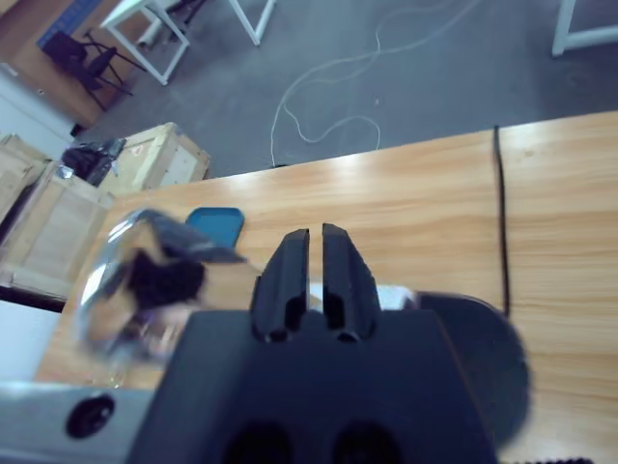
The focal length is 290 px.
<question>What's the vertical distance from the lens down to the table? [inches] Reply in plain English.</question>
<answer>The camera is at 15.9 in.</answer>
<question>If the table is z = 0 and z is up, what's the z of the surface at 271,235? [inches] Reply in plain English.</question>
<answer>It's 0.0 in up.</answer>
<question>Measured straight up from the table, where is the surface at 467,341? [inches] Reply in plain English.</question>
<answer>Its height is 6.6 in.</answer>
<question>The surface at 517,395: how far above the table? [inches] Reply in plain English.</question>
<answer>It's 6.6 in up.</answer>
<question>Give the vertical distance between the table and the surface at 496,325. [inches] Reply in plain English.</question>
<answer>Its height is 6.6 in.</answer>
